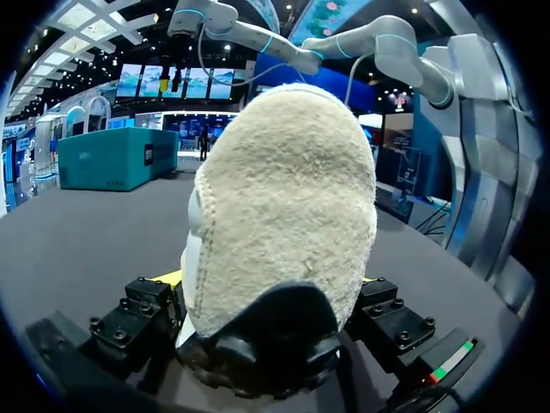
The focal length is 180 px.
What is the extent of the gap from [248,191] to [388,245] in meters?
0.263

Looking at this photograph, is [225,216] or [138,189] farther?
[138,189]

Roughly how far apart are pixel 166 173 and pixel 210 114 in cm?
502.9

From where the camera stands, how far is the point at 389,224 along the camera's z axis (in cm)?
31.5

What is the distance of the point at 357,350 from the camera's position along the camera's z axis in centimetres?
7.7

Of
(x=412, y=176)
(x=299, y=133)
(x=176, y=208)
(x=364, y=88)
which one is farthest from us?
(x=364, y=88)

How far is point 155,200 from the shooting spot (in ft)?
0.936

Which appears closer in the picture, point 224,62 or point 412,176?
point 412,176

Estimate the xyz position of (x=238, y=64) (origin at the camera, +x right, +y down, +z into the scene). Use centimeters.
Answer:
(-90.7, -414.4, 407.8)

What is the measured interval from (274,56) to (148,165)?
581 mm

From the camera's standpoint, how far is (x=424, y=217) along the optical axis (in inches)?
31.11

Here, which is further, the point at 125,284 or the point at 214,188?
the point at 125,284

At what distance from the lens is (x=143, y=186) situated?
356 millimetres

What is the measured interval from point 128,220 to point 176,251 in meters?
0.113

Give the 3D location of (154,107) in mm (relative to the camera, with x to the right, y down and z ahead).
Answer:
(-3528, -3025, 4139)

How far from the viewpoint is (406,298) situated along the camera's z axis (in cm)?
12.0

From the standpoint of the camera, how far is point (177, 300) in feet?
0.237

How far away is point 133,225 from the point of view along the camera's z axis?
7.52 inches

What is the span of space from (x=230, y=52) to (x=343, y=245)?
585.0 centimetres

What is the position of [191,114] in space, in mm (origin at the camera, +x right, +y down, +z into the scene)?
(-2293, -2692, 4495)

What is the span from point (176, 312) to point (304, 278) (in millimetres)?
67

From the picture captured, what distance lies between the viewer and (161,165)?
1.558 ft

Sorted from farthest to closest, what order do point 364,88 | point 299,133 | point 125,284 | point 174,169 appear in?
point 364,88 > point 174,169 > point 125,284 > point 299,133
